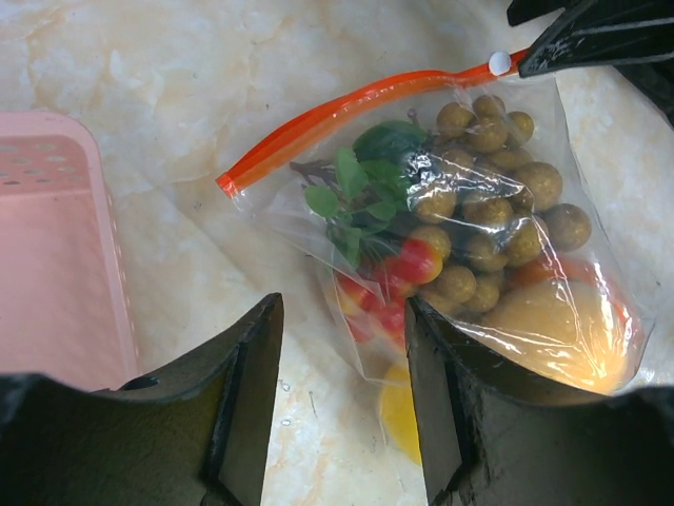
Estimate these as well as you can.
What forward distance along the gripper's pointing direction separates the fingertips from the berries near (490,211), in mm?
83 mm
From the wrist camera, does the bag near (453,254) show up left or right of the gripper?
right
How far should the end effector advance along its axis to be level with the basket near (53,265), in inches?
2.6 in
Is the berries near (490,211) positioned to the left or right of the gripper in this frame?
right
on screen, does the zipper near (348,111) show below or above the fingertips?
above
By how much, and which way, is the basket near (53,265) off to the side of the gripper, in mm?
173 mm to the left
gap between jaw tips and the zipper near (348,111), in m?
0.109 m
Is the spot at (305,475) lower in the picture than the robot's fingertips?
yes
